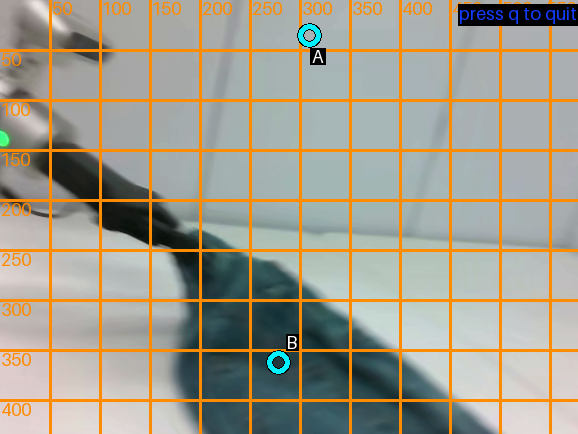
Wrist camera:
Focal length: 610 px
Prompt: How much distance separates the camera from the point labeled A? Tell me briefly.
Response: 33.7 inches, roughly.

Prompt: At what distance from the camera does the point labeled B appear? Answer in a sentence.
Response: I'd estimate 20.2 inches.

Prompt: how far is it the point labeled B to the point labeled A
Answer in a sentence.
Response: The distance is about 19.9 inches.

